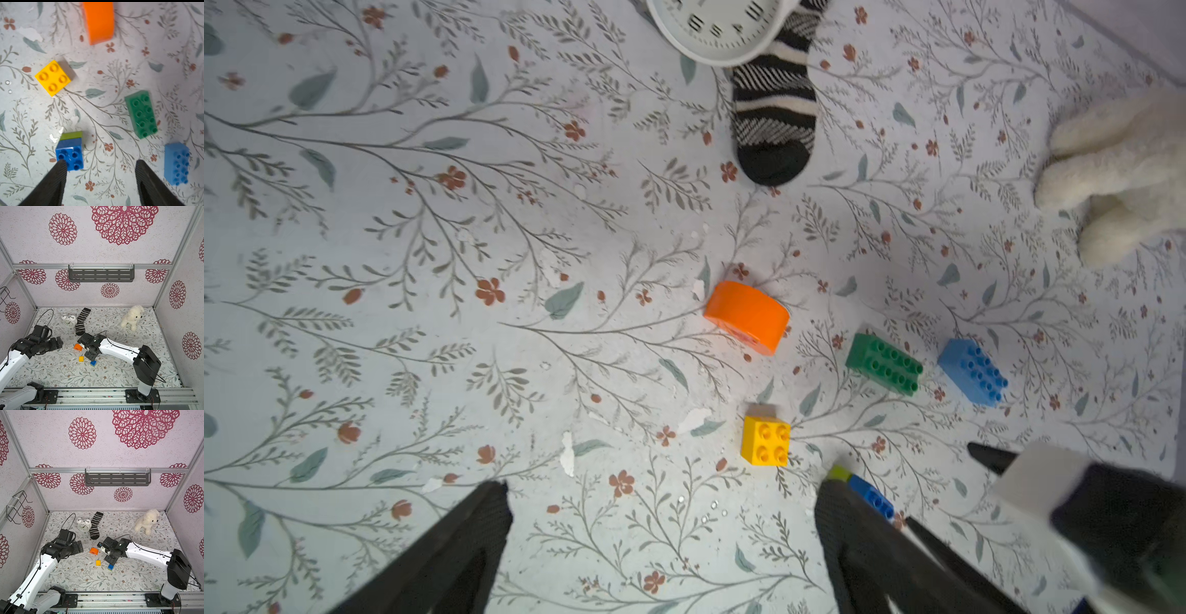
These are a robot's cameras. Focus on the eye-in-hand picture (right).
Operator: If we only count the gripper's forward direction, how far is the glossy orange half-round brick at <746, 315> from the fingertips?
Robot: ~162 millimeters
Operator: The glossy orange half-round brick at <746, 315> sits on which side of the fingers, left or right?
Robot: Right
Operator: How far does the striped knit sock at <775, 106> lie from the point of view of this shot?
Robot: ~288 millimeters
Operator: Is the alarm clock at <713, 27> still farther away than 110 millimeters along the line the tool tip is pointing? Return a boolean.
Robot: True
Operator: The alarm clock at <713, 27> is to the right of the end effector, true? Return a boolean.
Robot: True
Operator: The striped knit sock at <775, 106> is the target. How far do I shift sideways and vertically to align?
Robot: 88 millimeters to the right, 97 millimeters up
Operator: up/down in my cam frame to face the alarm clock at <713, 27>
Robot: Up
